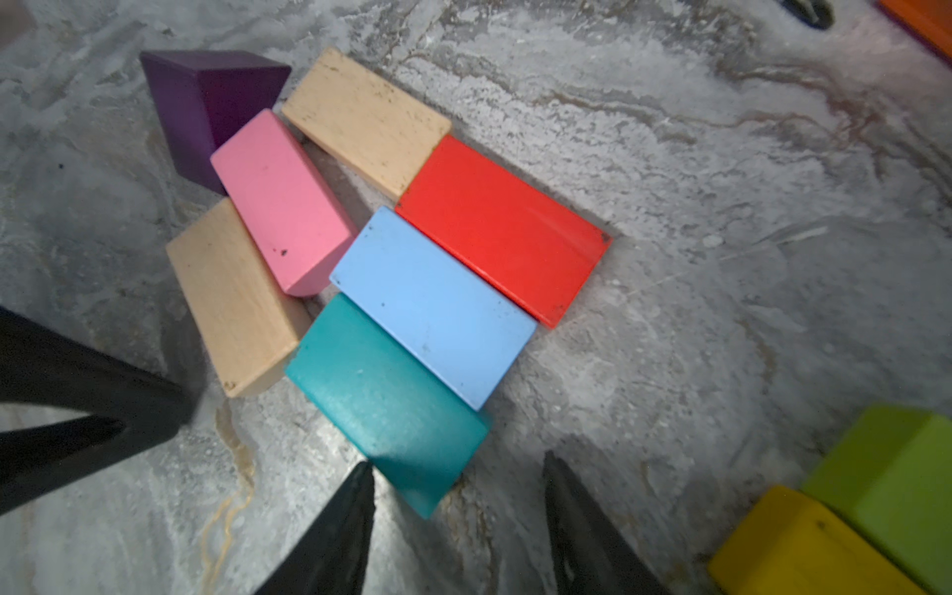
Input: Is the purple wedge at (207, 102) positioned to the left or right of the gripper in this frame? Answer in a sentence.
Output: Relative to the end effector, the purple wedge at (207, 102) falls on the left.
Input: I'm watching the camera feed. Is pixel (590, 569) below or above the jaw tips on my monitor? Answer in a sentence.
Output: Pixel (590, 569) appears below the jaw tips in the image.
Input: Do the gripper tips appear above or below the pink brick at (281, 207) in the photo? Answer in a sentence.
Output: The gripper tips appear below the pink brick at (281, 207) in the photo.
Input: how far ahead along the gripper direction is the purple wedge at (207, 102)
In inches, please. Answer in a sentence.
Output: The approach-axis offset between the TCP and the purple wedge at (207, 102) is 3 inches.
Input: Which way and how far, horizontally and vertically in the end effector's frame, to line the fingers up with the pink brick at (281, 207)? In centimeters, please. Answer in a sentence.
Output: It's 6 centimeters to the left and 6 centimeters up in the gripper's frame.
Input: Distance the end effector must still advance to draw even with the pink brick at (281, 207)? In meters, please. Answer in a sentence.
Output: In the gripper's forward direction, the gap from the tips to the pink brick at (281, 207) measures 0.05 meters.
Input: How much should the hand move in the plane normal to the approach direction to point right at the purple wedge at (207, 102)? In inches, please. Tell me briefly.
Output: Go 4 inches to the left and 4 inches up.
